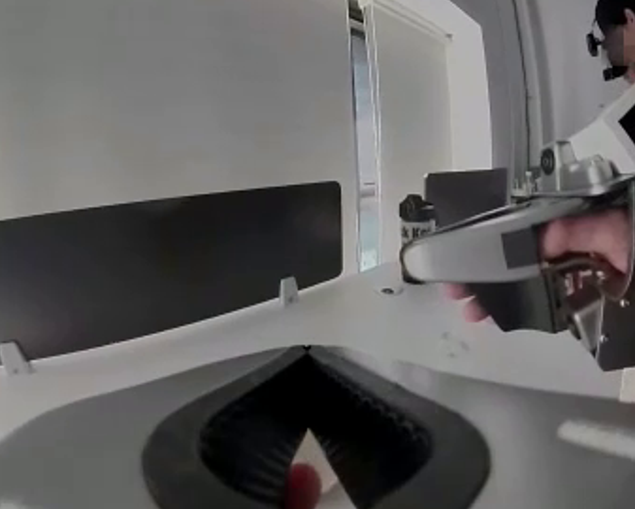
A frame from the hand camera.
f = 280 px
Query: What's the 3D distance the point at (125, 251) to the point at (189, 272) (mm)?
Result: 115 mm.
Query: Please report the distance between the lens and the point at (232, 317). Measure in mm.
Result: 561 mm.
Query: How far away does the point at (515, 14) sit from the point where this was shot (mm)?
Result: 1662 mm.
